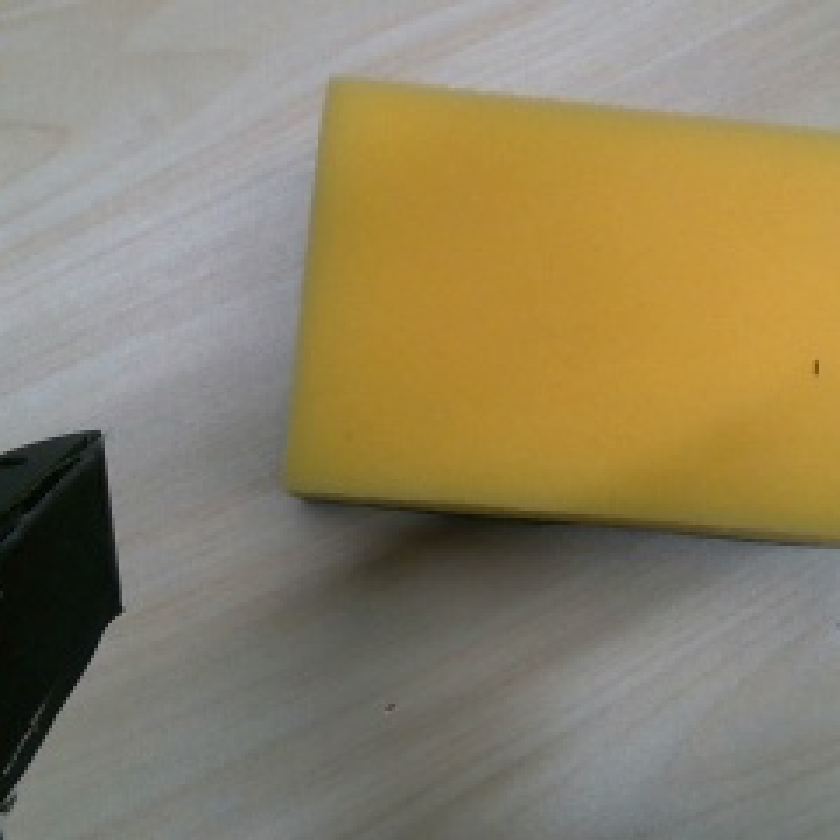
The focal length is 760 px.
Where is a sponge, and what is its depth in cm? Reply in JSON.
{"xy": [631, 323], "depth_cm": 12.4}
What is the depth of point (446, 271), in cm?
12.4
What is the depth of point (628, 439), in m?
0.120
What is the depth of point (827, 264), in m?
0.128
